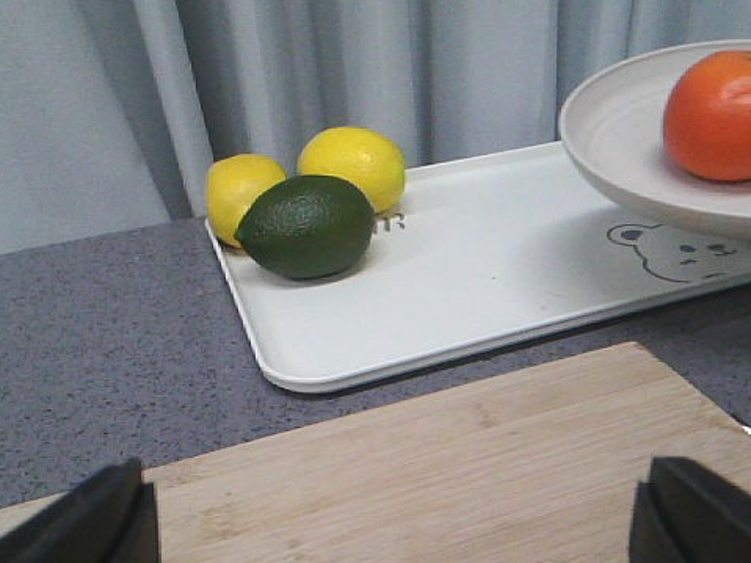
Edge to edge, how wide is the green lime near (306,228), in m? Leave out the unit. 0.07
What's the distance to the white tray near (502,251) from the camera position, in m? Leave out the unit. 0.52
The green lime near (306,228) or the glossy orange near (742,107), which one's closer? glossy orange
